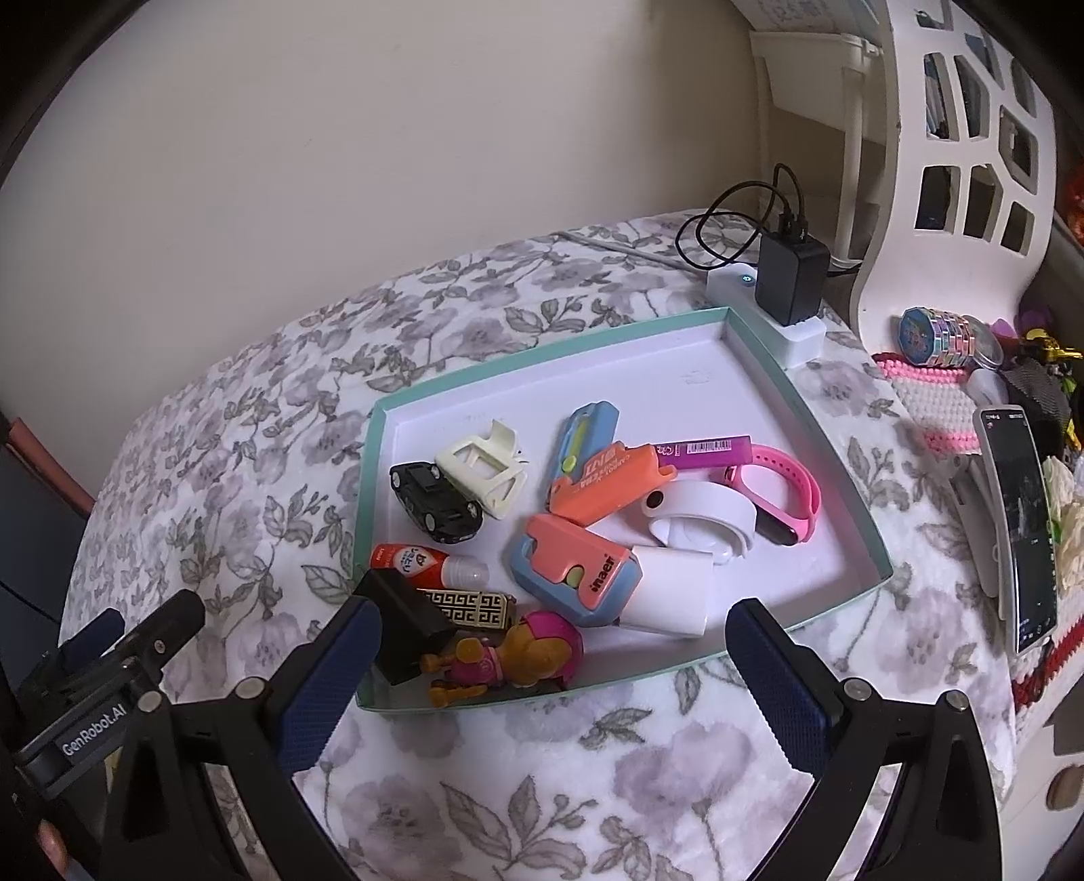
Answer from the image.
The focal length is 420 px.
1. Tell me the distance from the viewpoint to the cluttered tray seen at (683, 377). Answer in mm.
Close to 294 millimetres.
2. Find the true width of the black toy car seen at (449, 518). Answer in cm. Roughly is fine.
It's about 3 centimetres across.
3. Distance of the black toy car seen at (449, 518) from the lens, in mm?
Approximately 234 millimetres.
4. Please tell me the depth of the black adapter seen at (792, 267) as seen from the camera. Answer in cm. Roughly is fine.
23 centimetres.
